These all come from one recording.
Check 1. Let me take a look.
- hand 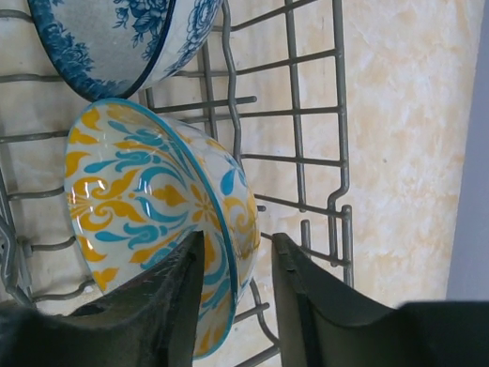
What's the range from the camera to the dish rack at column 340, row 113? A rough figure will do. 194 mm
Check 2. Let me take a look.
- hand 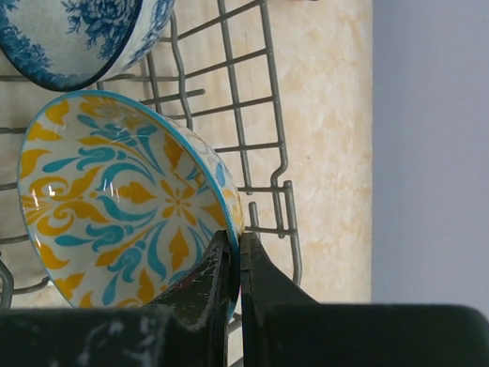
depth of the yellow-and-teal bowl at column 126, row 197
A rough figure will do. 187 mm
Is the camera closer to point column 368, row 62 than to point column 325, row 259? nope
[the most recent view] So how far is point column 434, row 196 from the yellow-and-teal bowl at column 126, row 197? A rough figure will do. 491 mm
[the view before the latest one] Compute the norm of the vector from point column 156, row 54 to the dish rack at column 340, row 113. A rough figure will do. 103 mm
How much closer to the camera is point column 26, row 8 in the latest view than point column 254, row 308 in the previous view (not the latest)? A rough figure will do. 74 mm
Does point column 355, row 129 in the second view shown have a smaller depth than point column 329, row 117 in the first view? nope
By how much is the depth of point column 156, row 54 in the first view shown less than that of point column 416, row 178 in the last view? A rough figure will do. 422 mm
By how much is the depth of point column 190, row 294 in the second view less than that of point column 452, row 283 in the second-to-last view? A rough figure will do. 396 mm
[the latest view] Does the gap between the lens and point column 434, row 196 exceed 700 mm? nope
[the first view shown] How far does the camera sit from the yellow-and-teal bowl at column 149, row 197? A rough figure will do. 206 mm
